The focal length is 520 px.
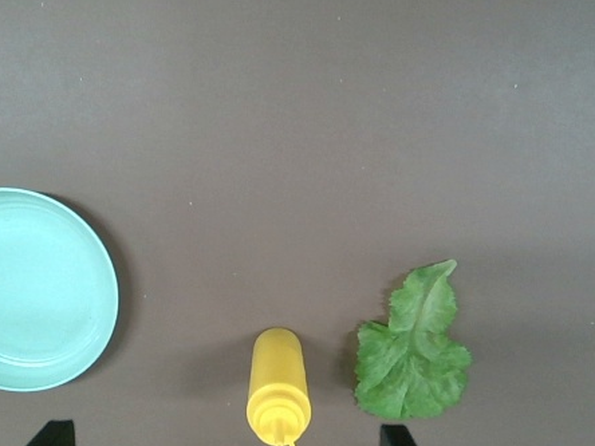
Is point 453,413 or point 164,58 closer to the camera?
point 164,58

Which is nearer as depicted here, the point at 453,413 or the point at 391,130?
the point at 391,130

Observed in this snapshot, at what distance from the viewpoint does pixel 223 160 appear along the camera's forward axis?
484mm

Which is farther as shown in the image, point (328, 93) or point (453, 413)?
point (453, 413)

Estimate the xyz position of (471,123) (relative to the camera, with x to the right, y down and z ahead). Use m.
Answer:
(0.158, -0.090, 0.489)

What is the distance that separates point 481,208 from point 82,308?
0.396m

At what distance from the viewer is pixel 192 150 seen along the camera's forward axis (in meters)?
0.481

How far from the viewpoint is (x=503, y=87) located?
1.595 ft

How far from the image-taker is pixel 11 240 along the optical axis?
0.479 metres

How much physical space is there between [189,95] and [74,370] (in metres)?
0.283

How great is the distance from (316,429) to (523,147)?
13.38 inches

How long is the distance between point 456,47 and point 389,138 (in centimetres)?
9.9

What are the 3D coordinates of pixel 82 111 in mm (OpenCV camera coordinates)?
(-199, -103, 472)

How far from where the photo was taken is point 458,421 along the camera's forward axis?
0.531 m

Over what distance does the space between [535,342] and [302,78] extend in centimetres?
34.3

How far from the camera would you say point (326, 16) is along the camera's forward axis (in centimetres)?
47.1

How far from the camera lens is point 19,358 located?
1.615 feet

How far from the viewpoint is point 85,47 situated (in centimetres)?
46.4

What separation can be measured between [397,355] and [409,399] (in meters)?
0.052

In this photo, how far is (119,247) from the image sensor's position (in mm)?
490

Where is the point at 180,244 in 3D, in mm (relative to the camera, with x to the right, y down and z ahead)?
(-113, 21, 493)
